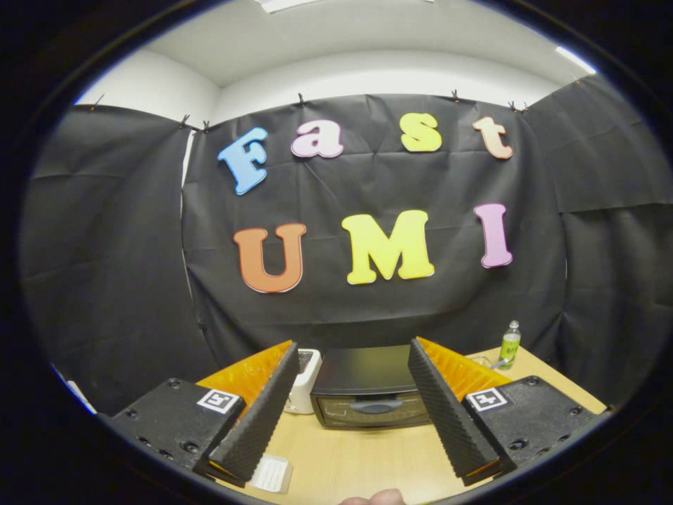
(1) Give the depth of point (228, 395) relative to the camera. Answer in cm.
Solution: 6.6 cm
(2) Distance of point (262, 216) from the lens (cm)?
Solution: 90.6 cm
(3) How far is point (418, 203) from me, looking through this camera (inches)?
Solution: 34.0 in
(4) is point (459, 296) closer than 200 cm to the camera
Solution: yes
